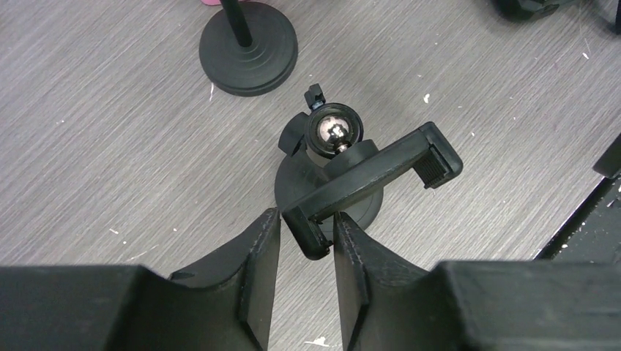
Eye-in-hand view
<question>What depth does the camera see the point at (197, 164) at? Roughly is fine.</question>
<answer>35 cm</answer>
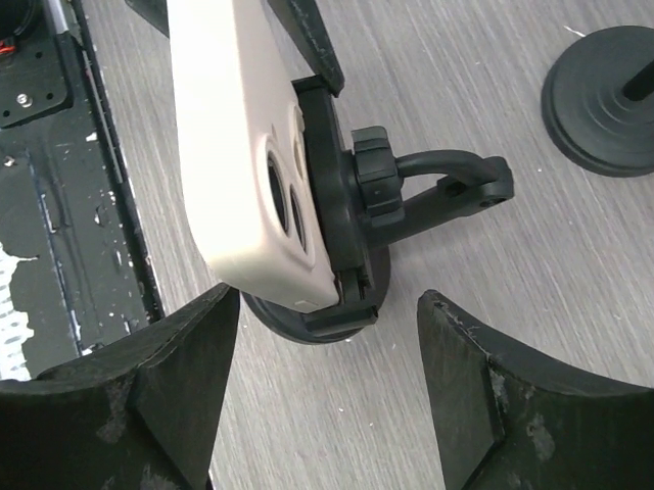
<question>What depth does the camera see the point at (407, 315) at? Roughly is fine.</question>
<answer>32 cm</answer>
